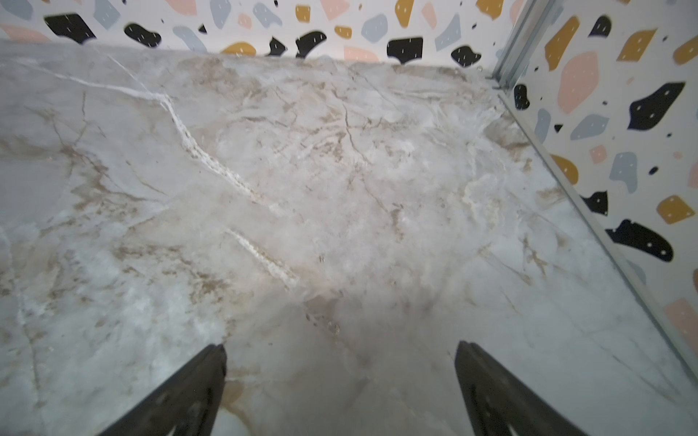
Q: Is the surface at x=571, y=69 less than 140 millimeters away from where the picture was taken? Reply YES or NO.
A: NO.
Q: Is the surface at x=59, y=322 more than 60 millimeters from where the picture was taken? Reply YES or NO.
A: YES.
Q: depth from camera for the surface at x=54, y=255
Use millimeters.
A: 163 millimeters.
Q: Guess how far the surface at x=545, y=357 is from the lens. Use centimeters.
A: 14.3 centimeters.
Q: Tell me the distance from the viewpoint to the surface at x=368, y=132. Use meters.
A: 0.260 meters.
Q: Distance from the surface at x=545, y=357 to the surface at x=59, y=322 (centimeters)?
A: 28.4 centimeters.
